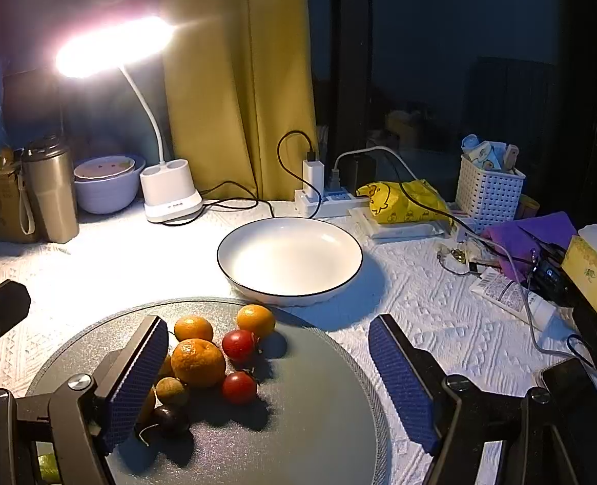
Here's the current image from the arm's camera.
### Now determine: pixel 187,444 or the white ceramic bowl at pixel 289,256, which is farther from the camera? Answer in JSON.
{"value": "white ceramic bowl at pixel 289,256"}

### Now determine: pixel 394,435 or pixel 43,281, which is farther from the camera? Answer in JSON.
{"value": "pixel 43,281"}

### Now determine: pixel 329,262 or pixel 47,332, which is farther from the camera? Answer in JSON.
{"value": "pixel 329,262"}

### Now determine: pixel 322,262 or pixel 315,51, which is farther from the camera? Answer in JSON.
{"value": "pixel 315,51"}

